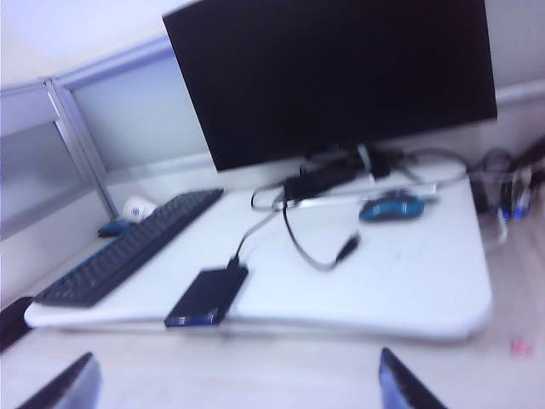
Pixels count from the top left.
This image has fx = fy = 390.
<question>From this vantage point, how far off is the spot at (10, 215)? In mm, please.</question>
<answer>Around 925 millimeters</answer>
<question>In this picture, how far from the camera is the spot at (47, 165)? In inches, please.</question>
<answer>Around 40.4 inches</answer>
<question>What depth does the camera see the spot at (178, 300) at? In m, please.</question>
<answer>Around 0.563 meters</answer>
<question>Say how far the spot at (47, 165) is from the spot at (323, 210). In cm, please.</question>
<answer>Around 76.6 centimeters</answer>
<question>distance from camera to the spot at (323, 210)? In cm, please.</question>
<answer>Around 71.3 centimeters</answer>
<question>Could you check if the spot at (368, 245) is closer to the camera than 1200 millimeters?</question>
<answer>Yes</answer>
